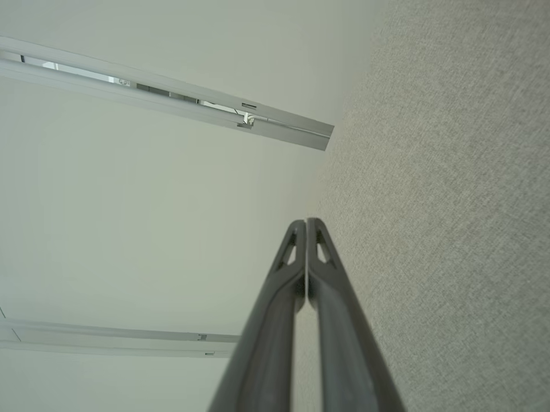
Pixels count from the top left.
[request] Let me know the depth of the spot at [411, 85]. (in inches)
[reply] ~9.1 inches
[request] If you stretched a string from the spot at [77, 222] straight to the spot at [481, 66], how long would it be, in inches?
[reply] ~40.3 inches
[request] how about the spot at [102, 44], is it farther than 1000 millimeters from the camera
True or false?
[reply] false
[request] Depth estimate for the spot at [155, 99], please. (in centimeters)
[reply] ~68.0 centimeters
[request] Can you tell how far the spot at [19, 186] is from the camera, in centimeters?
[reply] ~80.0 centimeters
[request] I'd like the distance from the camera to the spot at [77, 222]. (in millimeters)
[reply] ~881 millimeters
